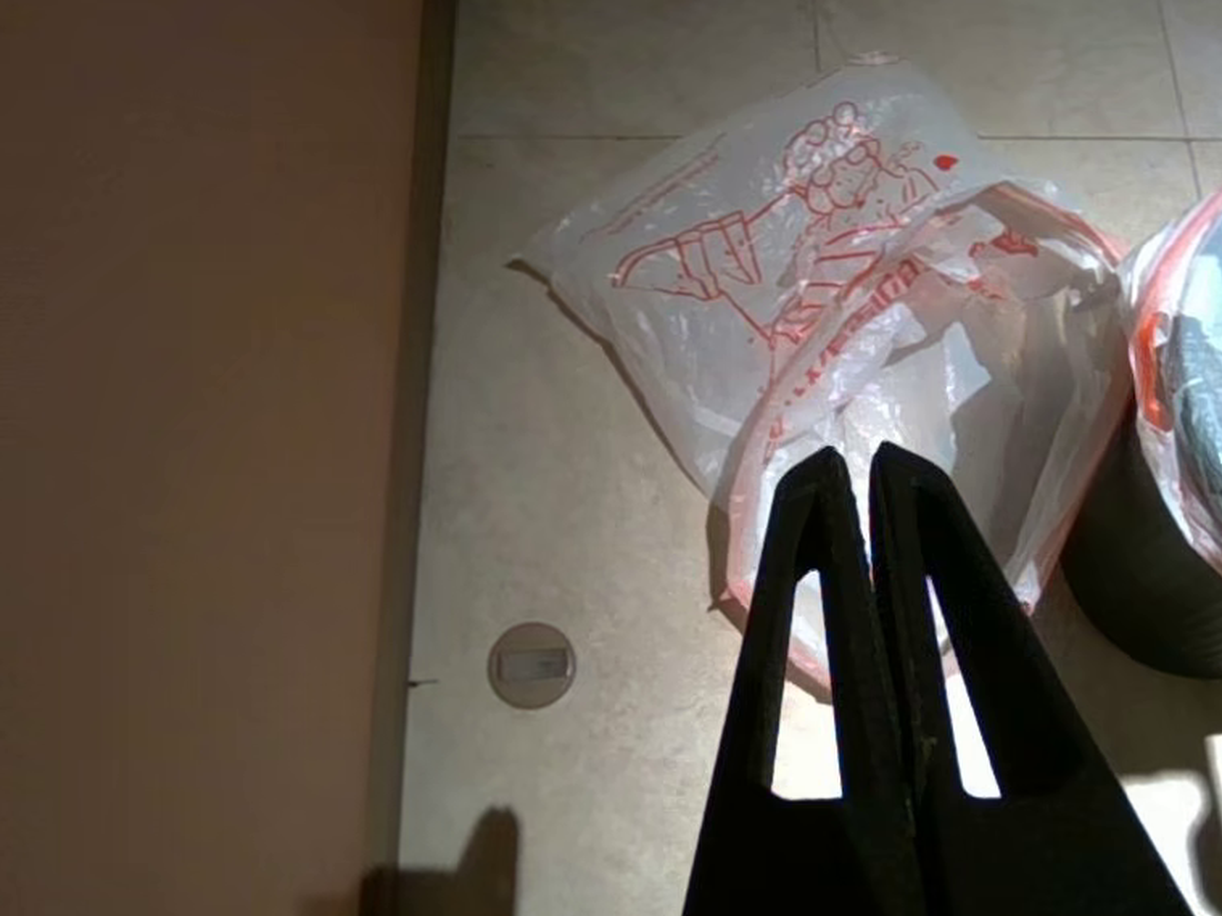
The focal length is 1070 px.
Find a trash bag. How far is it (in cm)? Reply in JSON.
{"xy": [841, 292], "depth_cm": 77.1}
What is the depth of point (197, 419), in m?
0.453
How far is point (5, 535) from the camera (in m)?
0.328
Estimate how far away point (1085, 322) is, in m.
0.655
